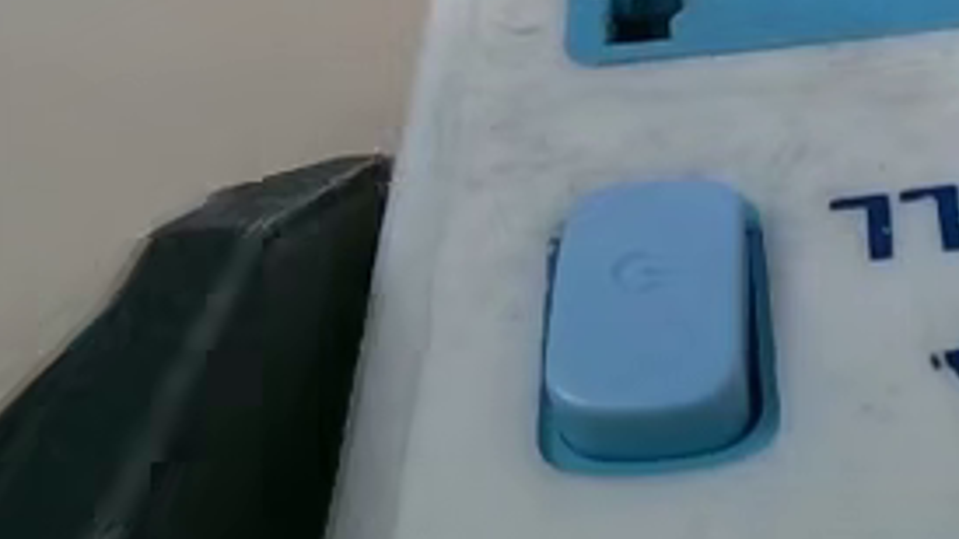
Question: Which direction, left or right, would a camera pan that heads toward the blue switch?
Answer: right

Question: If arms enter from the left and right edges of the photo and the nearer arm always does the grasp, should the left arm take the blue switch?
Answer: no

